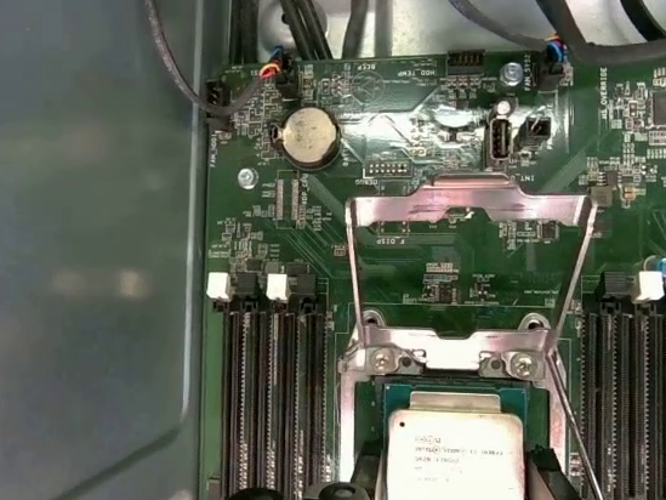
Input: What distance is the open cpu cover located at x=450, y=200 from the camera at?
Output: Roughly 115 millimetres
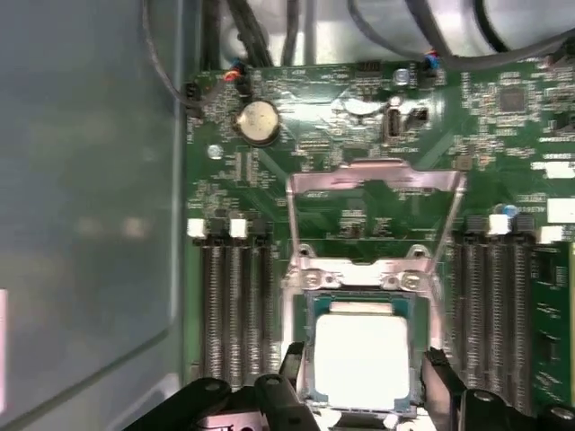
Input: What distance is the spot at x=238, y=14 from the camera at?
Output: Roughly 194 millimetres
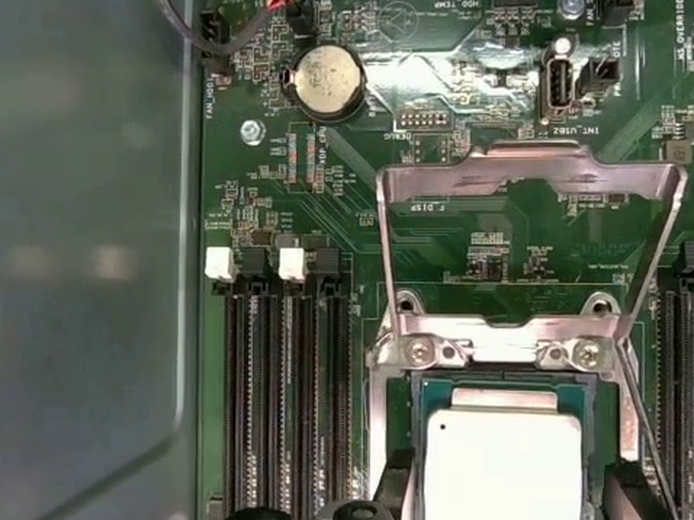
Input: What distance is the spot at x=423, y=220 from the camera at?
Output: Roughly 166 millimetres
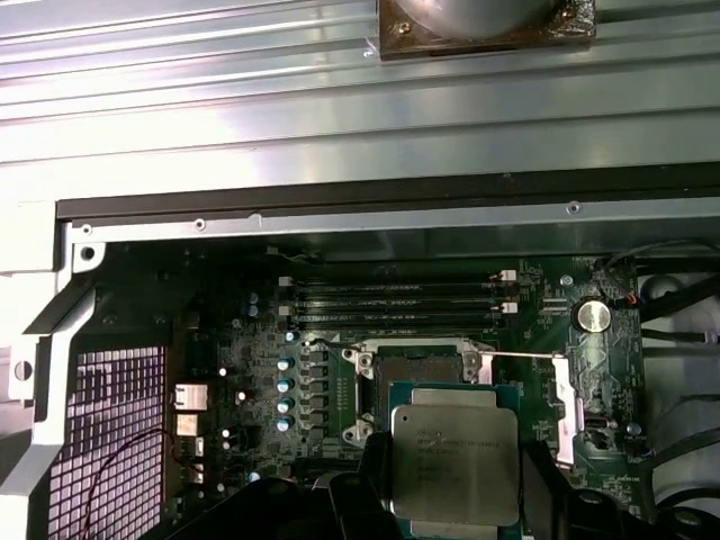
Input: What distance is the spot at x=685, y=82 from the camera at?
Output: Roughly 302 millimetres
